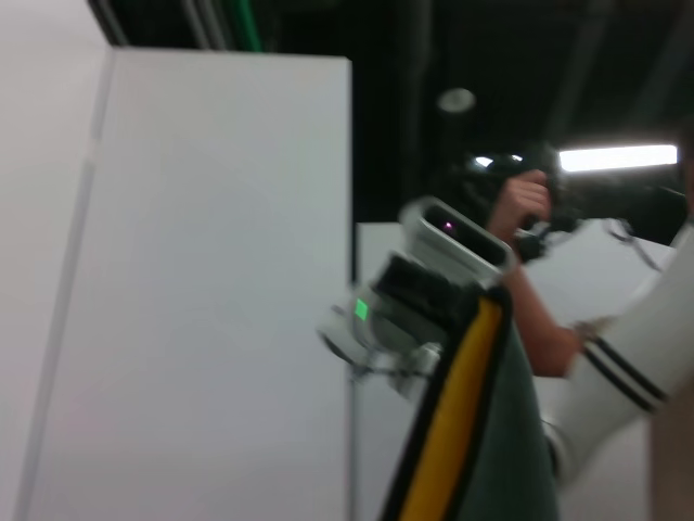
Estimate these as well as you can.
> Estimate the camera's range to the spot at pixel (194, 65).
The camera is 1.06 m from the spot at pixel (194, 65).
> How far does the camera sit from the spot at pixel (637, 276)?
1.53 m.
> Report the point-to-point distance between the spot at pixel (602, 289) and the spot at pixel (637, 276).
Close to 0.09 m.
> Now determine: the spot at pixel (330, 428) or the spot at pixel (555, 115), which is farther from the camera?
Farther: the spot at pixel (555, 115)
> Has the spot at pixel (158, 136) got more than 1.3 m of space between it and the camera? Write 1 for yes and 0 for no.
0
